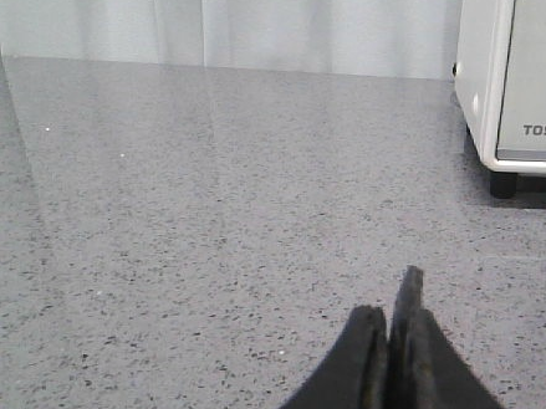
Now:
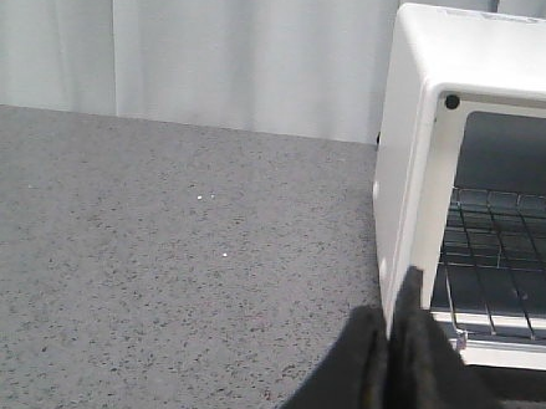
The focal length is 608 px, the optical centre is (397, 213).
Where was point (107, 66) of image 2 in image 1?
[195, 17]
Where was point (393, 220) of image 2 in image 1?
[484, 46]
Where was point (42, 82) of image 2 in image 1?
[137, 38]
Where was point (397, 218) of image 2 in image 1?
[489, 36]
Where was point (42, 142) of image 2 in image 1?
[139, 82]
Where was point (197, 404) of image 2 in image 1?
[300, 224]
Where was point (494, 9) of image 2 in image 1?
out of view
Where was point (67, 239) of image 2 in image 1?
[168, 133]
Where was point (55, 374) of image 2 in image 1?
[165, 206]
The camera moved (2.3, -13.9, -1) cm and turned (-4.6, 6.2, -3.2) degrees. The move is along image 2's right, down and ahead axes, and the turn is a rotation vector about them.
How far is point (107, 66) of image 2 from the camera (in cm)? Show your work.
In image 1: (195, 17)
Lens distortion: small
Without the rotation = (195, 17) rotated by (4.6, -6.2, 3.2) degrees = (125, -62)
Parallax in y = -62 - 66 = -128 px
Pixels from centre = -62 - 213 = -275 px
Depth = (focal length * move down - pixels from centre * move ahead) / parallax = (608 * (-13.9) - (-275) * (-1)) / (-128) = (-8451.2 - 275) / (-128) = -8726.2 / (-128) = 68.2 cm
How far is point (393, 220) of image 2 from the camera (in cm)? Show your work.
In image 1: (484, 46)
Lens distortion: small
Without the rotation = (484, 46) rotated by (4.6, -6.2, 3.2) degrees = (430, -2)
Parallax in y = -2 - 220 = -222 px
Pixels from centre = -2 - 213 = -215 px
Depth = (focal length * move down - pixels from centre * move ahead) / parallax = (608 * (-13.9) - (-215) * (-1)) / (-222) = (-8451.2 - 215) / (-222) = -8666.2 / (-222) = 39.0 cm
